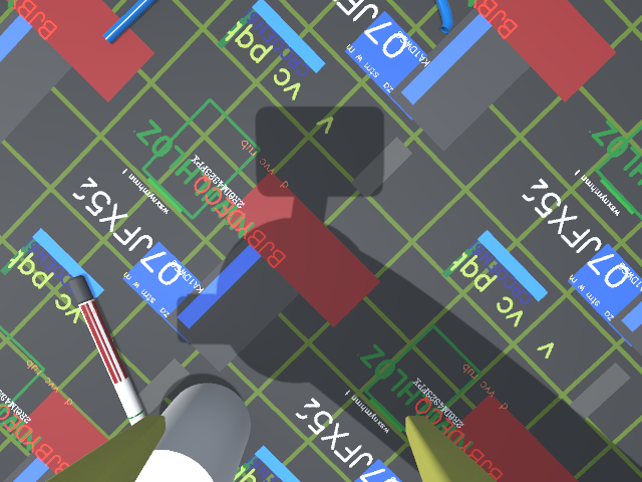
camera to the pen at [106, 348] distance pls
[centimetres] Roughly is fine. Don't use digits.
Nineteen centimetres

Find out if the cylinder at [201, 437] is farther than 9 centimetres from the camera
True or false?
True

dist the pen at [106, 348] to the cylinder at [201, 437]? [centimetres] Roughly is fine. Don't use digits.
Seven centimetres

Estimate depth: the spot at [22, 424]. [centimetres] Roughly is fine. Don't use digits.
Twenty centimetres

How far away does the spot at [628, 253] sit from the point where this was shot? [centimetres] Roughly is fine. Don't use digits.
Nineteen centimetres

In this picture, how far from the camera is the spot at [485, 403]? [centimetres] Roughly is fine. Don't use digits.
Nineteen centimetres

What distance separates the spot at [451, 78] from the camera? [centimetres] Roughly is fine. Don't use digits.
Eighteen centimetres

